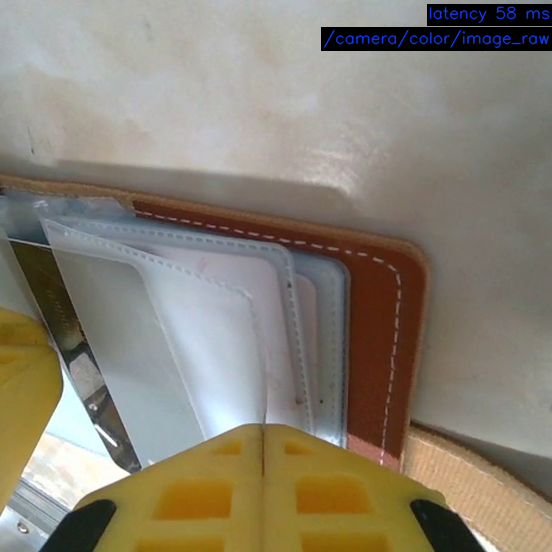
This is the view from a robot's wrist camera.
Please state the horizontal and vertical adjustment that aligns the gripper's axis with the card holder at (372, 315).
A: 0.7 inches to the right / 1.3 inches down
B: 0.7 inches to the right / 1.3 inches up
B
